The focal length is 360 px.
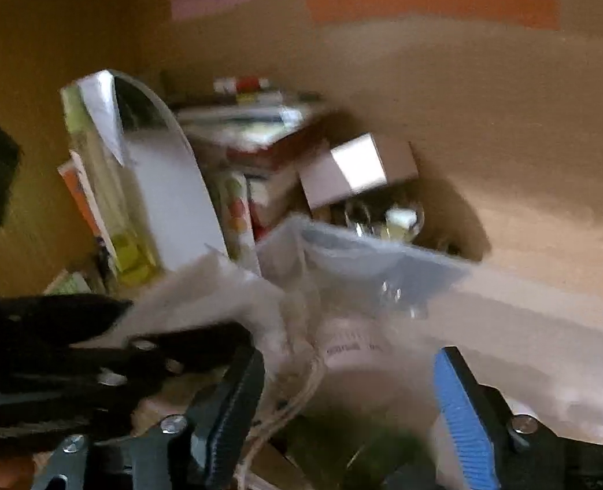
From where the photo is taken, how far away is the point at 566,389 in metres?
0.174

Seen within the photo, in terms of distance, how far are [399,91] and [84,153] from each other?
0.936ft

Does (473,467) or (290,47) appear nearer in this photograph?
(473,467)

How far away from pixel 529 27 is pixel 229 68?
28.8 cm

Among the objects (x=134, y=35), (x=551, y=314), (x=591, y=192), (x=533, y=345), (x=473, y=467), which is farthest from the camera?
(x=134, y=35)

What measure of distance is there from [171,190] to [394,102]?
20.0 cm

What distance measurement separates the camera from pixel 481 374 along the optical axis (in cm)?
20.4

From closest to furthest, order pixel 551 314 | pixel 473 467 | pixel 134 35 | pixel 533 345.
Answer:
1. pixel 473 467
2. pixel 551 314
3. pixel 533 345
4. pixel 134 35

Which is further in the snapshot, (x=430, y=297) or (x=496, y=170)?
(x=496, y=170)

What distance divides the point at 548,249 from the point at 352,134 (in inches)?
8.20

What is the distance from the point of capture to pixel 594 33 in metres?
0.154

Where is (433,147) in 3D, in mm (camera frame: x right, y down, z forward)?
(110, -84, 280)

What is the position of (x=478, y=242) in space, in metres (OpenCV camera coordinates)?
(0.162, -0.004, 0.300)

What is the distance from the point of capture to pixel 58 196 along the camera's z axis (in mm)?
349

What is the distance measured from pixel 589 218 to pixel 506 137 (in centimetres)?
10.1

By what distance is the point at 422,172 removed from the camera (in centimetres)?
29.7

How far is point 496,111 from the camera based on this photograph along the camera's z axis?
0.767 feet

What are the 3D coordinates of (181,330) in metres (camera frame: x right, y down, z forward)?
(-0.049, 0.034, 0.137)

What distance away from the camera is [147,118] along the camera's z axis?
0.815ft

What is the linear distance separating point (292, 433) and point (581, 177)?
0.280 metres

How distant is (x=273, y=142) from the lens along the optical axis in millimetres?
241

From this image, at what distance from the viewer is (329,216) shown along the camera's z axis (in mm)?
277

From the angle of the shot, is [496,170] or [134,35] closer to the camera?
[496,170]
